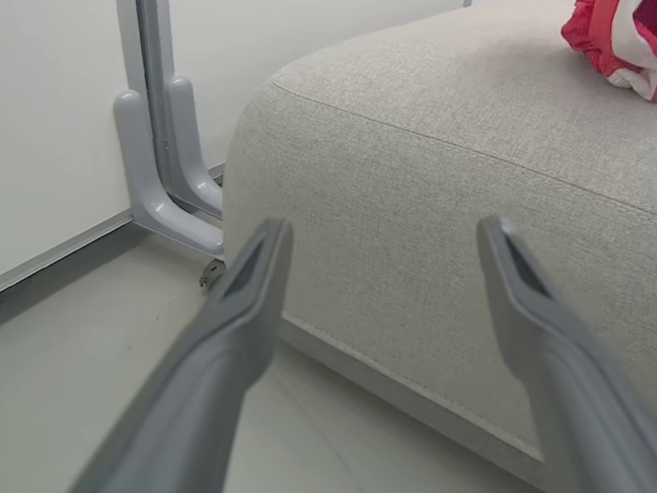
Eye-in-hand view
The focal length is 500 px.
the seat at pixel (561, 201) observed depth (cm)	30.4
point (302, 396) z distance from camera (cm)	58.0
point (170, 22) compared to point (253, 104), nearer	point (253, 104)
